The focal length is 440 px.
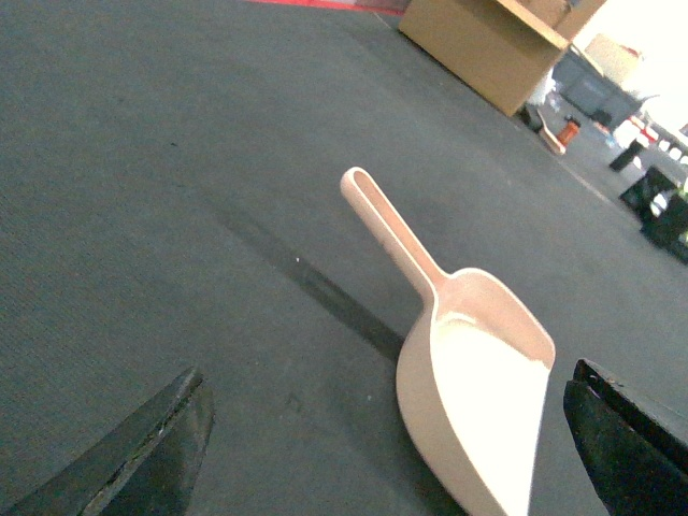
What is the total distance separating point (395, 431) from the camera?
0.322 meters

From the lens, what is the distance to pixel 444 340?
413mm

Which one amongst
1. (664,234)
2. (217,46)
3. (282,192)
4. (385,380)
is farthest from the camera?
(664,234)

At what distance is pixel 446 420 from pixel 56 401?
22.7 cm

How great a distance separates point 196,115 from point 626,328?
0.720 meters

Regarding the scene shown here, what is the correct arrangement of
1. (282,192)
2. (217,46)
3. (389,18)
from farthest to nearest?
(389,18)
(217,46)
(282,192)

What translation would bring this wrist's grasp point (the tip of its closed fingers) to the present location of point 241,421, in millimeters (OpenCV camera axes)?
(-80, 76, 169)

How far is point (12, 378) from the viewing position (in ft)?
0.734

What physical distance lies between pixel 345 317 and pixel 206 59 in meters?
0.420

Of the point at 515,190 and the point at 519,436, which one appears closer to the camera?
the point at 519,436

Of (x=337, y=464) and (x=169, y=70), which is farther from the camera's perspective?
(x=169, y=70)

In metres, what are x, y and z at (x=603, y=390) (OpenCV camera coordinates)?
(0.051, 0.026, 0.088)

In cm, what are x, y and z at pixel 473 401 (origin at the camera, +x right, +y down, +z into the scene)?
(10.5, 12.2, 38.3)

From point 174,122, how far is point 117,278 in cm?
21.9

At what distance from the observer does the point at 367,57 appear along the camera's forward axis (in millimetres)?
978

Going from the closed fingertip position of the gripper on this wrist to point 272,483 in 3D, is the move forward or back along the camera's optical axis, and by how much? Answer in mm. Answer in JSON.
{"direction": "forward", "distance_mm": 153}

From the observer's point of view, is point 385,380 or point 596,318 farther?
point 596,318

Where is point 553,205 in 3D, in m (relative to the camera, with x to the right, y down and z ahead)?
(0.435, -0.131, 0.947)

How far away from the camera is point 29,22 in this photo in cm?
42.8

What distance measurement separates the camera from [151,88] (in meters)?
0.459

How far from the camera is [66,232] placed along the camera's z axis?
0.964 feet

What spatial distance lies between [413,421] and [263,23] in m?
0.763

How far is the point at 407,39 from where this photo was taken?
133.3 centimetres

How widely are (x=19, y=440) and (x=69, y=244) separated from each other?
0.432 ft

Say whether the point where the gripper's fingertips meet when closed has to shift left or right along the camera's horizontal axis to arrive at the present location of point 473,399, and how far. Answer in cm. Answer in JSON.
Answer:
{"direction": "right", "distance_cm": 9.7}

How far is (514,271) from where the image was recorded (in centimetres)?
62.9

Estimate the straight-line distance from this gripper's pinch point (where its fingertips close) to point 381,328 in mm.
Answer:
293
